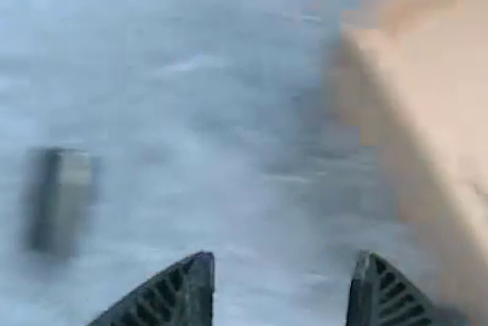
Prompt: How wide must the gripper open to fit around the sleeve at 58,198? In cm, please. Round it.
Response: 2

